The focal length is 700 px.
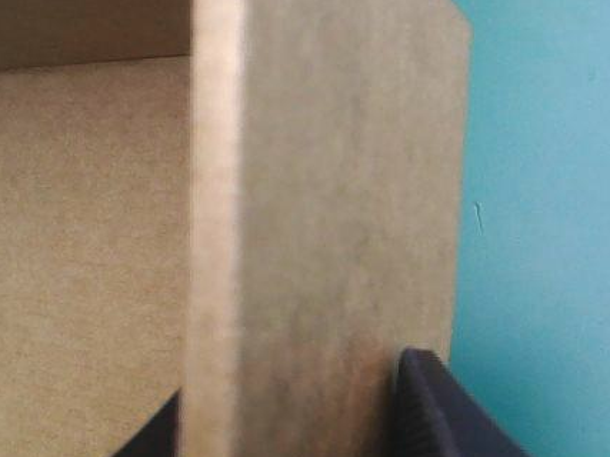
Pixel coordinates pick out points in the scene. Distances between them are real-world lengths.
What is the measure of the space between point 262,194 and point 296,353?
0.020m

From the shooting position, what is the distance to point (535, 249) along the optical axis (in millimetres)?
341

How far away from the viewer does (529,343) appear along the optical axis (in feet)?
1.072

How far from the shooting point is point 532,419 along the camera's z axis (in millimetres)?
315

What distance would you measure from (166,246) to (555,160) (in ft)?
0.773

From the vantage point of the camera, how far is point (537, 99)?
14.44 inches

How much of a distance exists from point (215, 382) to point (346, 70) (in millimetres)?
41

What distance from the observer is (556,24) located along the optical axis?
378 millimetres

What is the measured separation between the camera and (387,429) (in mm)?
118

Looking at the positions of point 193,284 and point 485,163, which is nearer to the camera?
point 193,284

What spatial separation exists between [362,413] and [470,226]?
0.268 m

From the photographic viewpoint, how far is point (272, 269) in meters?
0.069

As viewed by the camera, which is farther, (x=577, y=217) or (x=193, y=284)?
(x=577, y=217)

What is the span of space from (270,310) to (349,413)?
3.3 cm

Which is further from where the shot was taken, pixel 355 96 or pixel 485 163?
pixel 485 163

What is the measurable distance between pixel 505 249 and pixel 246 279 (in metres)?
0.301

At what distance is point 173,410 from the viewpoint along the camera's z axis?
0.096 metres

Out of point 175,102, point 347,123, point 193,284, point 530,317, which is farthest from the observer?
point 530,317

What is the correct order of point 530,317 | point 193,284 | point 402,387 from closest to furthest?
1. point 193,284
2. point 402,387
3. point 530,317

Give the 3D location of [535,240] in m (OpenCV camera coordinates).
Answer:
(0.112, 0.006, 0.342)

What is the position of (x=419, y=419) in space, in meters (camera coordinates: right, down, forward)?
(0.016, 0.027, 0.099)

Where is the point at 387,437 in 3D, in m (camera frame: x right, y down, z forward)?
(0.014, 0.035, 0.118)

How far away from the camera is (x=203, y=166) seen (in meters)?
0.062
